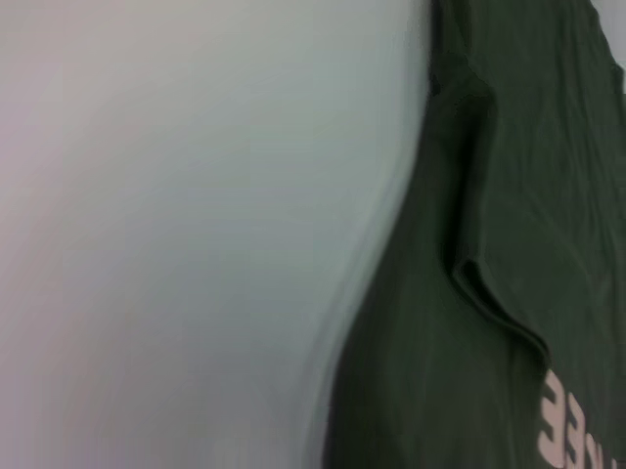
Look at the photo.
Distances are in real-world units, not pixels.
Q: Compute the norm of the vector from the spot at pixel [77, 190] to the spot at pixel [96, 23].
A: 1.7 inches
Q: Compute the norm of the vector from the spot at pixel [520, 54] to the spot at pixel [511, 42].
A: 0.7 inches
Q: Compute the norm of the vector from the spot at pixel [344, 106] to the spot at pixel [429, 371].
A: 4.3 inches
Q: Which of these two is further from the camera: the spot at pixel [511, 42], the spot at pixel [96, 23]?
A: the spot at pixel [511, 42]
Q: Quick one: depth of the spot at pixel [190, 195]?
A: 6.2 inches
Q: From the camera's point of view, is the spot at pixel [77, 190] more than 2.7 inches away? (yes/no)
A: yes
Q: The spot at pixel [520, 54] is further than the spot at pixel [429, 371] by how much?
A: 7.1 inches
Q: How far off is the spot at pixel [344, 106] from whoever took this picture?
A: 9.0 inches
